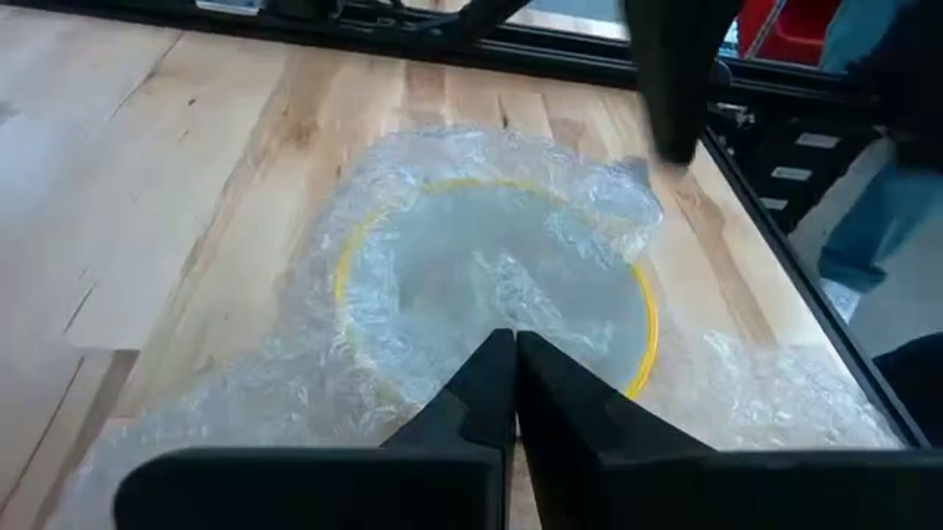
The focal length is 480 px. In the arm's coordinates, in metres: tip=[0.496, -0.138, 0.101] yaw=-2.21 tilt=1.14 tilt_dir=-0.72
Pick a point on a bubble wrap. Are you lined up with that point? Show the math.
Bubble wrap: at (501, 287)
Spot straight below the gripper: (458, 509)
Error right in the picture ≈ -0.002 m
Error up in the picture ≈ 0.023 m
Picture right, in the arm's axes = (cos(yaw), sin(yaw)) = (cos(-2.21), sin(-2.21)) = (-0.597, -0.803)
Picture up, in the arm's axes = (-sin(yaw), cos(yaw)) = (0.803, -0.597)
Move = error right × picture right + error up × picture up = -0.002 × (-0.597, -0.803) + 0.023 × (0.803, -0.597) = (0.020, -0.012) m
Target = tip + move = (0.496, -0.138) + (0.020, -0.012) = (0.516, -0.150) m
Distance to move = √(0.020² + (-0.012)²) = 0.023 m
Lined up (within 0.02 m)? 0.023 ≥ 0.02, so no
